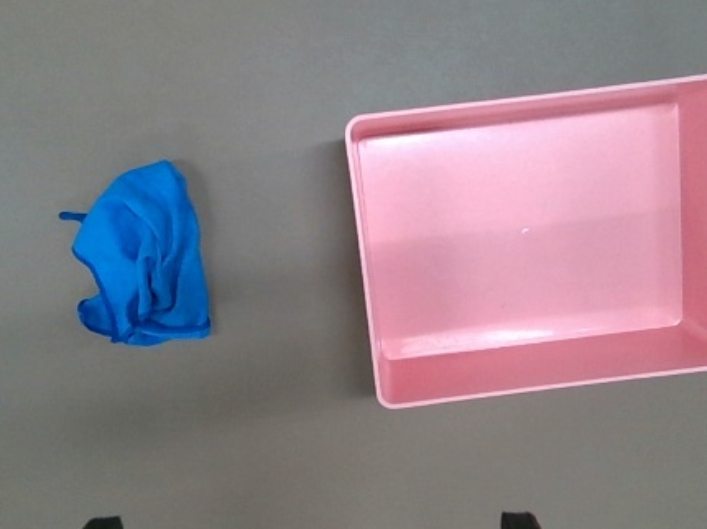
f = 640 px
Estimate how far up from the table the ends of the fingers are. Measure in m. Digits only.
0.456
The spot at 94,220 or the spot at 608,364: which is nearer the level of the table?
spot at 94,220
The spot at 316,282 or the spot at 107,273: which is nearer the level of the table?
spot at 316,282
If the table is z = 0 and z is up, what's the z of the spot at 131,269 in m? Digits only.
0.031
